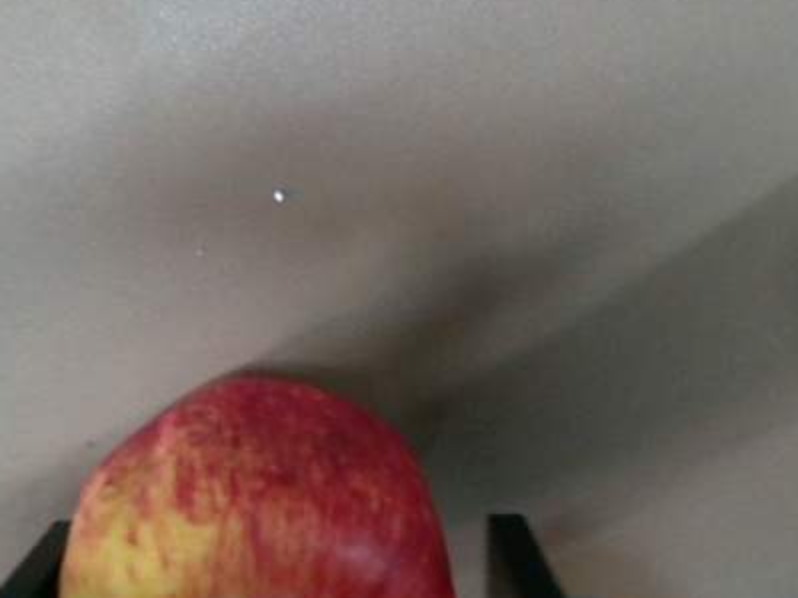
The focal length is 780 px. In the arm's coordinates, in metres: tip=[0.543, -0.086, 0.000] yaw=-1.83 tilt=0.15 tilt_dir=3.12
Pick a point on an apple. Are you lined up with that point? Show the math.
Apple: at (259, 573)
Spot straight below the gripper: (294, 516)
Offset right in the image ≈ -0.003 m
Offset up in the image ≈ 0.029 m (as if seen from straight overhead; perspective puts the point's pixel below the landing spot)
Image right, in the arm's axes = (cos(yaw), sin(yaw)) = (cos(-1.83), sin(-1.83)) = (-0.256, -0.967)
Image up, in the arm's axes = (-sin(yaw), cos(yaw)) = (0.967, -0.256)
Move = offset right × image right + offset up × image up = -0.003 × (-0.256, -0.967) + 0.029 × (0.967, -0.256) = (0.029, -0.005) m
Goal = tip + move = (0.543, -0.086) + (0.029, -0.005) = (0.572, -0.091) m
Distance to move = √(0.029² + (-0.005)²) = 0.029 m
Lined up (within 0.02 m)? 0.029 ≥ 0.02, so no
